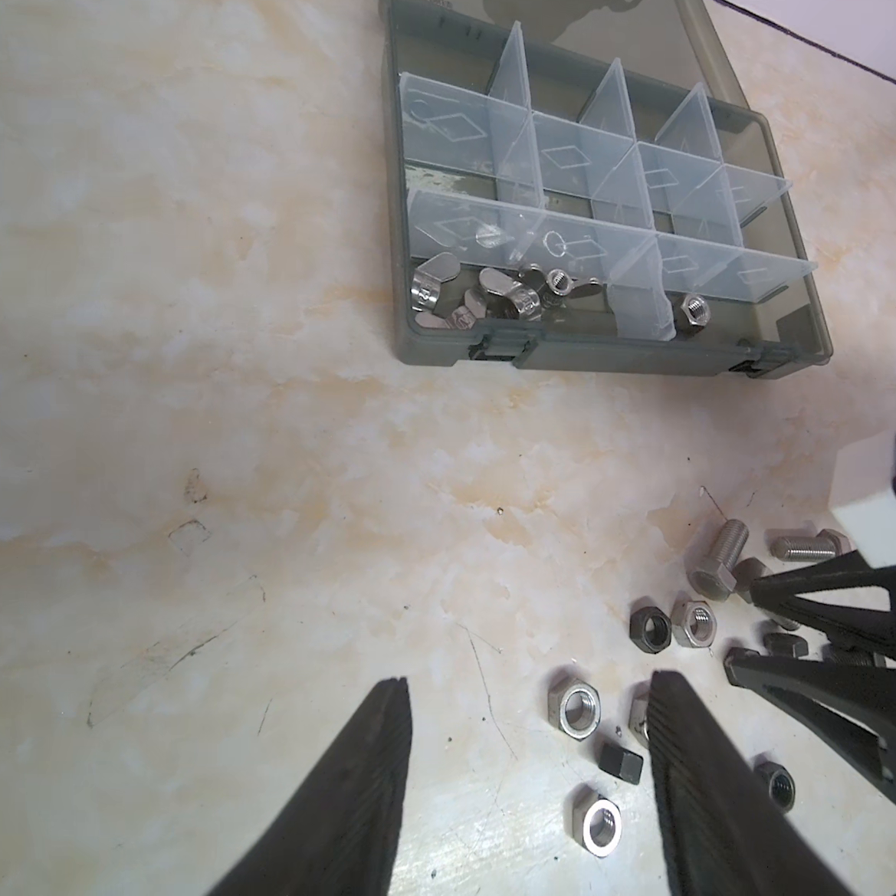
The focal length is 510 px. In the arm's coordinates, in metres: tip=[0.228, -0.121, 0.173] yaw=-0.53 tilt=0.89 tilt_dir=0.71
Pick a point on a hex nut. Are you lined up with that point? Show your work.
Hex nut: at (648, 622)
Where the gripper would land if lowered vertically: (386, 658)
Error right in the picture ≈ 0.147 m
Error up in the picture ≈ 0.013 m
Picture right, in the arm's axes = (cos(yaw), sin(yaw)) = (cos(-0.53), sin(-0.53)) = (0.863, -0.506)
Picture up, in the arm's axes = (-sin(yaw), cos(yaw)) = (0.506, 0.863)
Move = error right * picture right + error up * picture up = 0.147 * (0.863, -0.506) + 0.013 * (0.506, 0.863) = (0.133, -0.063) m
Target = tip + move = (0.228, -0.121) + (0.133, -0.063) = (0.361, -0.184) m
Length of the move = sqrt(0.133^2 + (-0.063)^2) = 0.147 m
Lined up (within 0.02 m)? 0.147 >= 0.02, so no
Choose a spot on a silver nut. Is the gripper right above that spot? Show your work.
Silver nut: at (571, 696)
Where the gripper would land if lowered vertically: (386, 658)
Error right in the picture ≈ 0.094 m
Error up in the picture ≈ -0.019 m
Picture right, in the arm's axes = (cos(yaw), sin(yaw)) = (cos(-0.53), sin(-0.53)) = (0.863, -0.506)
Picture up, in the arm's axes = (-sin(yaw), cos(yaw)) = (0.506, 0.863)
Move = error right * picture right + error up * picture up = 0.094 * (0.863, -0.506) + (-0.019) * (0.506, 0.863) = (0.072, -0.064) m
Target = tip + move = (0.228, -0.121) + (0.072, -0.064) = (0.300, -0.185) m
Length of the move = sqrt(0.072^2 + (-0.064)^2) = 0.096 m
Lined up (within 0.02 m)? 0.096 >= 0.02, so no
